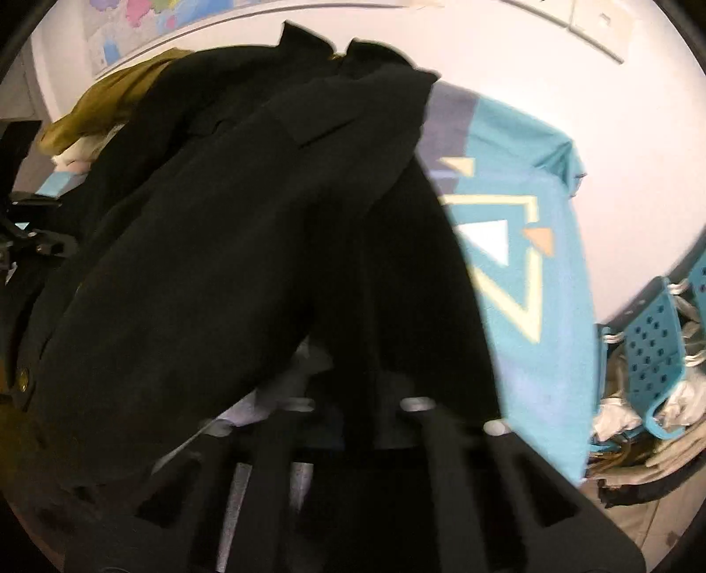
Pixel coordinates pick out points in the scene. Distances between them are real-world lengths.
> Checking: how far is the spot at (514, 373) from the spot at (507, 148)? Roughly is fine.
around 29 centimetres
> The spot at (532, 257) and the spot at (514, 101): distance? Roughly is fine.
around 25 centimetres
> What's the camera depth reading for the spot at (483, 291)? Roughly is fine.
around 16 centimetres
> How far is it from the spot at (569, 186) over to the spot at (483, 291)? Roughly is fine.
around 26 centimetres
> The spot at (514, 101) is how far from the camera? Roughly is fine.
around 25 centimetres
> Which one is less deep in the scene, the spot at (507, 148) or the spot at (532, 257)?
the spot at (532, 257)
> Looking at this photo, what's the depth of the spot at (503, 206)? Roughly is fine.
around 20 centimetres
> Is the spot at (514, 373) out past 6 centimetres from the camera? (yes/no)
yes
